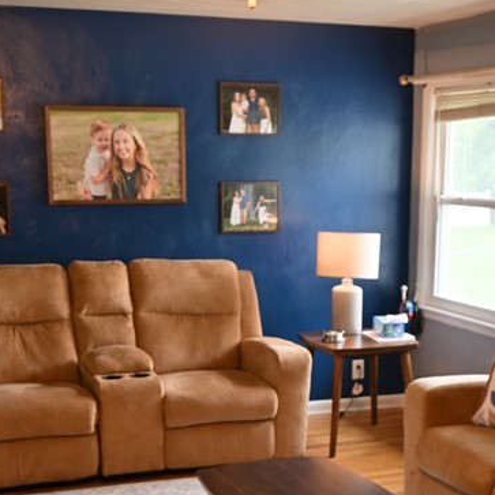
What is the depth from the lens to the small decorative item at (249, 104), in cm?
588.4
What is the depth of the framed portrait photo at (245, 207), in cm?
601.9
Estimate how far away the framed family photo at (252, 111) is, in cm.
588.4
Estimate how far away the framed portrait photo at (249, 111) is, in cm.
588.4
